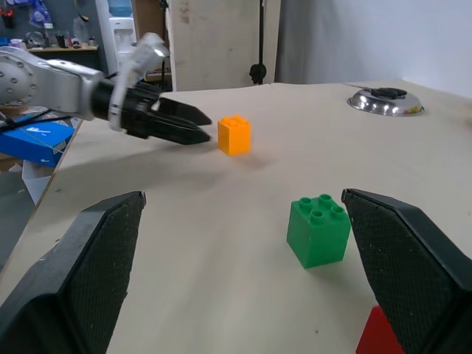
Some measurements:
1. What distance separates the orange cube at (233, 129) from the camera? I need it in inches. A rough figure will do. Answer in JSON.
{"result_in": 14}
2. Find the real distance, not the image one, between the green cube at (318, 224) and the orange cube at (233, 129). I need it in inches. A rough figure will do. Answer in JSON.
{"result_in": 8}
